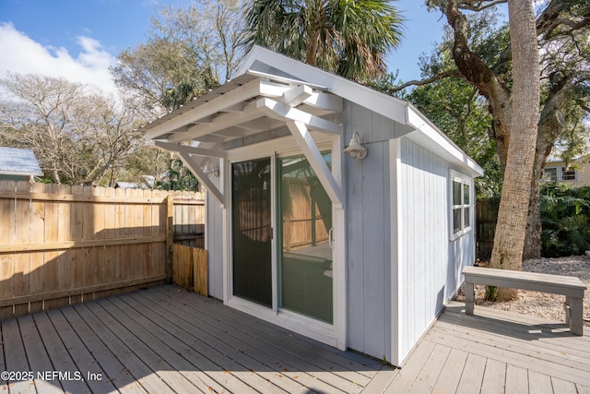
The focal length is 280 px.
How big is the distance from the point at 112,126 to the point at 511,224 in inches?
698

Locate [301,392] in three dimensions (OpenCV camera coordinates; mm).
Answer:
(54, 1528, 2221)

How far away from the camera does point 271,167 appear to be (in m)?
3.53

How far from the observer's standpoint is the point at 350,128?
2.86 m

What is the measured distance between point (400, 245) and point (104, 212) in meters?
4.53

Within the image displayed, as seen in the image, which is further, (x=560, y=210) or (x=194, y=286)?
(x=560, y=210)

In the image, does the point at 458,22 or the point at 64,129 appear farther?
the point at 64,129

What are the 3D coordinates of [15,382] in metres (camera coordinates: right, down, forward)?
(-2.34, 1.55, 2.37)

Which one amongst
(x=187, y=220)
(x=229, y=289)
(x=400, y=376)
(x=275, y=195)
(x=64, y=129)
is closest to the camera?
(x=400, y=376)

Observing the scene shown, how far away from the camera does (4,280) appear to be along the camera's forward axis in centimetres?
371

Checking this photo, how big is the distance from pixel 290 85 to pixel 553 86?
8644mm

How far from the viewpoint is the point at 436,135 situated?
3.08 metres

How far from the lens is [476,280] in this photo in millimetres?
3732

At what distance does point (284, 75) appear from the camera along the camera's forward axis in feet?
11.7

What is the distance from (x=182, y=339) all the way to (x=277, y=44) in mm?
5639

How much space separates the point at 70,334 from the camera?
3271 millimetres

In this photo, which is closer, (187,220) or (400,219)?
(400,219)

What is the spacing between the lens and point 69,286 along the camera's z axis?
13.9 ft

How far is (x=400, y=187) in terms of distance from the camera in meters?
2.60

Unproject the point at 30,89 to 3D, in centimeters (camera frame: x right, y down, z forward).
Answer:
(-1245, -504, 1338)

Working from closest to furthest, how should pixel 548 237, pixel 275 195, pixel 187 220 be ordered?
1. pixel 275 195
2. pixel 187 220
3. pixel 548 237

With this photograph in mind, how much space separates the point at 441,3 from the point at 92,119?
16.3 m

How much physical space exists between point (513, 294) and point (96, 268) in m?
6.48
